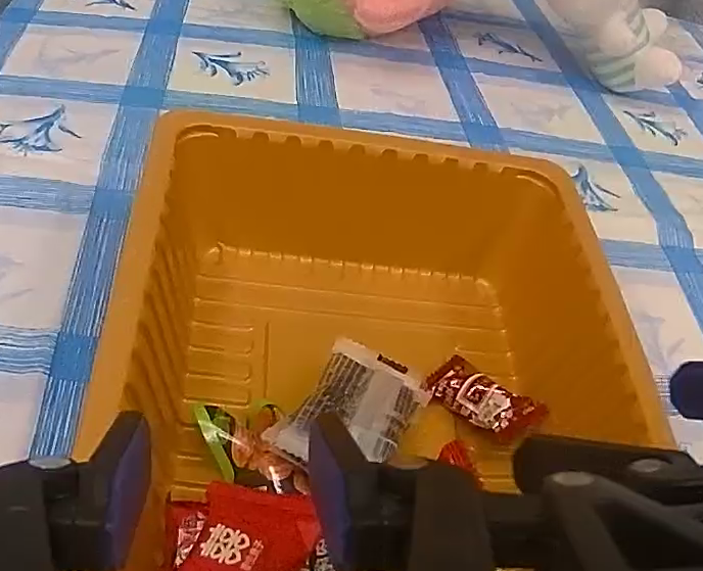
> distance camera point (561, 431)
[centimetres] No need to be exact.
The scene depth at point (561, 431) is 32 centimeters.
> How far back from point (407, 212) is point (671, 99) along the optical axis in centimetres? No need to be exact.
Point (671, 99) sits deeper in the scene than point (407, 212), by 25 centimeters.
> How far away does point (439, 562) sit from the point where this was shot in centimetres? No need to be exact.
Measured from the camera, point (439, 562) is 8 centimeters away.
